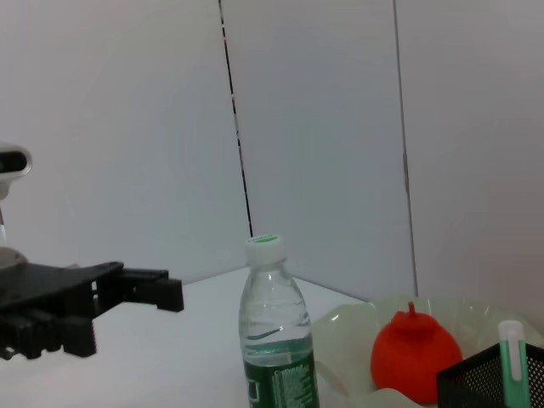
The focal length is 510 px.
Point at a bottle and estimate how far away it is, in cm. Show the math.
Pixel: (274, 327)
Edge pixels: (239, 326), (309, 319)
Size in the image = √((309 - 239)² + (326 - 319)²) = 70 px
Physical size ≈ 5.7 cm
Distance = focal length × physical size / size in the image = 510 × 5.7 / 70 = 41.5 cm
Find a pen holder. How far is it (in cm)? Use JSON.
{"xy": [460, 388], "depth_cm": 29.5}
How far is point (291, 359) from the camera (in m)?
0.41
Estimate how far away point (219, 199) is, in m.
0.94
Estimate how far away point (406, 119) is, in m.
0.60
